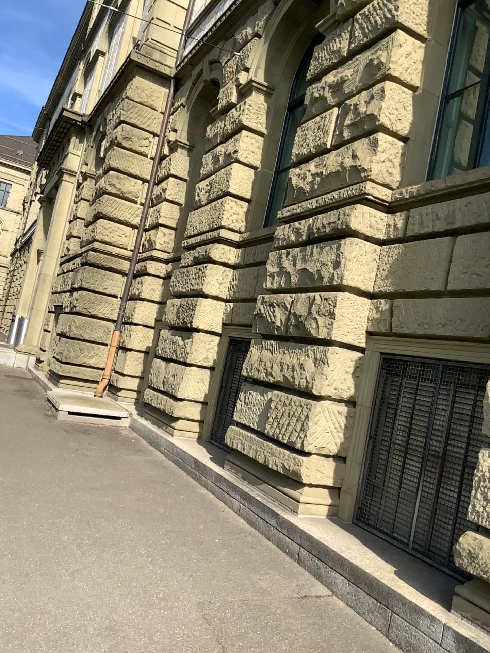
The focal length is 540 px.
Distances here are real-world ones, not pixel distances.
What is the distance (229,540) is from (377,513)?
1368 millimetres

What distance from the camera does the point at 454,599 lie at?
3223mm

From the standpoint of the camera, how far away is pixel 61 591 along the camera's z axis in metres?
3.15

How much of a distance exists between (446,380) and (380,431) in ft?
3.00

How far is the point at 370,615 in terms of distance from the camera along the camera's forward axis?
3.51 metres

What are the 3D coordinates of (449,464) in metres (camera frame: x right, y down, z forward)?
(1.58, 1.12, 4.19)

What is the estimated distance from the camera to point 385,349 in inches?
193

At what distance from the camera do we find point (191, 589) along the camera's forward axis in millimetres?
3475

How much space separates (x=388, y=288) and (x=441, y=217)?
2.57 ft

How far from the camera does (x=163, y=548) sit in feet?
12.9

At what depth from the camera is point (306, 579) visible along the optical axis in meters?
3.92

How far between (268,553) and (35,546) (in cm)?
170

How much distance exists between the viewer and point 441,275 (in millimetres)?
4379

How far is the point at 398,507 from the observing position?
4562mm

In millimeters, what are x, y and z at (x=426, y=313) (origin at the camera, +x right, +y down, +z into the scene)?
(1487, -46, 4445)

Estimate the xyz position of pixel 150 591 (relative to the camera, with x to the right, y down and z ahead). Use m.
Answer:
(-0.57, 1.67, 3.34)
